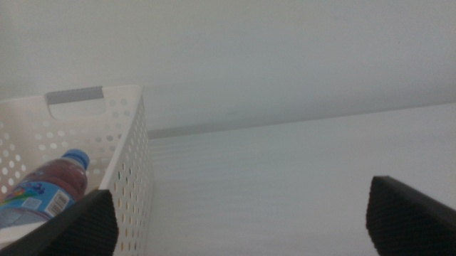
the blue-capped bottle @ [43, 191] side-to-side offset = 17.0 centimeters to the left.
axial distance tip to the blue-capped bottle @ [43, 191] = 15.3 centimeters.
